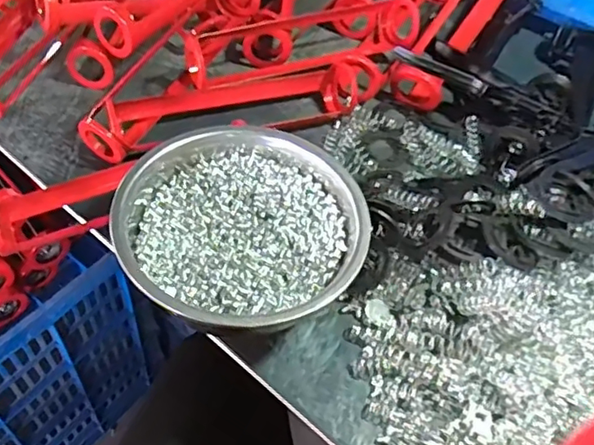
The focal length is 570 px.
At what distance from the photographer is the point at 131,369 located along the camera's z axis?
0.898 meters

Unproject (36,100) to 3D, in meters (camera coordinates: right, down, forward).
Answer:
(-0.286, -0.135, 0.590)

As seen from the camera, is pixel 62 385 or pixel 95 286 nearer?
pixel 95 286

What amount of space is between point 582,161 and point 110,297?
1.796 feet

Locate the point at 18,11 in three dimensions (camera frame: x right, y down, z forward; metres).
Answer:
(-0.302, -0.231, 0.579)

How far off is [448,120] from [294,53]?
190 mm

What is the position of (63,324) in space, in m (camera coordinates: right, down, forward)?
(-0.296, 0.130, 0.686)

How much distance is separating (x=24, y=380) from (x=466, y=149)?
1.890ft

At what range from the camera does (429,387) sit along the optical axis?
1.414ft

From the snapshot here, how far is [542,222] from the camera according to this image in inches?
19.12

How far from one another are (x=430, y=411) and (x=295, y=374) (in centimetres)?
9.5

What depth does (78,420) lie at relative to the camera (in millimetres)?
862

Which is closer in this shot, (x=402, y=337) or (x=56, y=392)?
(x=402, y=337)

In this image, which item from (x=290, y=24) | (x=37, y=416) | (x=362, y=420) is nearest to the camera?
(x=362, y=420)

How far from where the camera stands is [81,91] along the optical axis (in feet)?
2.005

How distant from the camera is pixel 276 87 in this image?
2.038ft

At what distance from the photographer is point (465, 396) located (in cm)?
42.7

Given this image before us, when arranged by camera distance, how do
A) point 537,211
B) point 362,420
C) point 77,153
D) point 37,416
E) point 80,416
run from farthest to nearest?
point 80,416, point 37,416, point 77,153, point 537,211, point 362,420

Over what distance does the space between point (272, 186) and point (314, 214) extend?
44mm

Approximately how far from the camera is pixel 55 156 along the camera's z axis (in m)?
0.551

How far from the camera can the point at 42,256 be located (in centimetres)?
62.2

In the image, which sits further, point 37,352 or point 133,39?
point 37,352

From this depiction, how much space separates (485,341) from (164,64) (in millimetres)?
448
